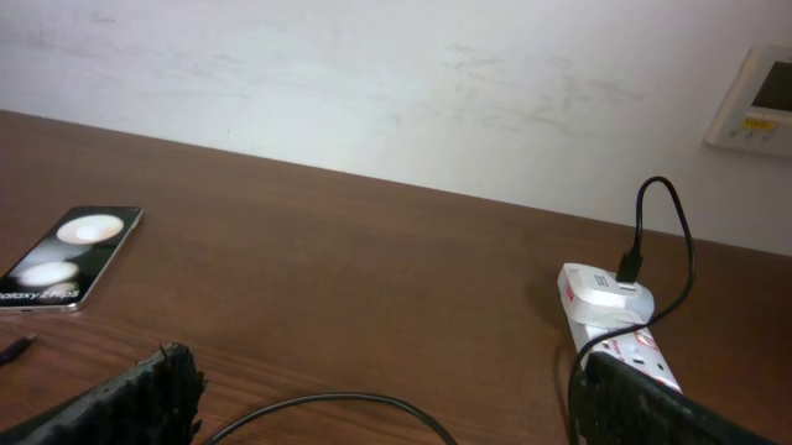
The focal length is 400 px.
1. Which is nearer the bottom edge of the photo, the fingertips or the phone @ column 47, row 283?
The fingertips are nearer the bottom of the photo than the phone @ column 47, row 283.
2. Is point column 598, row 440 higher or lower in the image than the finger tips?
Point column 598, row 440 is lower in the image.
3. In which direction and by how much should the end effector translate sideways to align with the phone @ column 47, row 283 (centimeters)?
29.1 cm left.
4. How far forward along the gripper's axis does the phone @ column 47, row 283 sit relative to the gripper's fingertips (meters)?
Roughly 0.208 m ahead of the tips.
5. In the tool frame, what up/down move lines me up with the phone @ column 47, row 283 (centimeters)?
Move the gripper 11.5 cm down.
